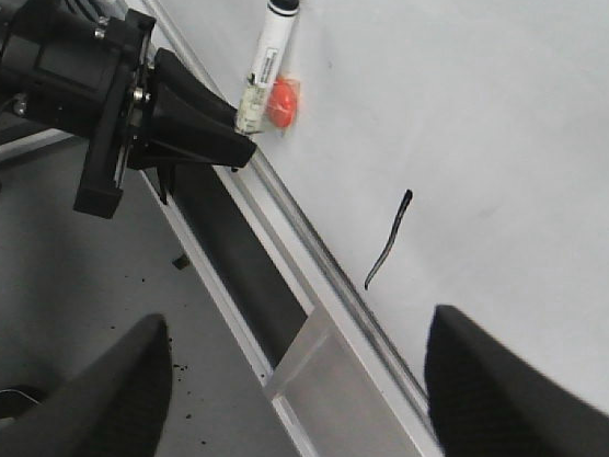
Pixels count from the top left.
1. Quick one: depth of the point at column 8, row 162? Answer in a sentence.
I'd say 128.6 cm.
2. Which is the far one, the point at column 236, row 114 or the point at column 184, row 333? Answer in a sentence.
That would be the point at column 184, row 333.
3. What's the distance from my viewpoint to the point at column 432, row 83? Answer in a sentence.
It's roughly 20.9 cm from the lens.
4. Depth-wise, the point at column 520, row 106 or the point at column 392, row 294: which comes first? Tell me briefly.
the point at column 520, row 106
5. How far back from the lens is the point at column 209, row 92? Answer in a sentence.
It's about 32.3 cm away.
6. How far is the point at column 432, row 83 located from the point at column 184, row 333? Answer in a sentence.
That's roughly 105.9 cm.
